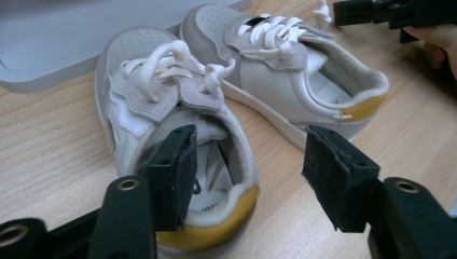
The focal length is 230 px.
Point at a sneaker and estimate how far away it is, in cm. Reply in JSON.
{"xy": [299, 79], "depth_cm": 14.1}
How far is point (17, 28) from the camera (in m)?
0.175
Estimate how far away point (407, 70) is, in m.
0.260
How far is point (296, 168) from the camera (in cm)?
17.7
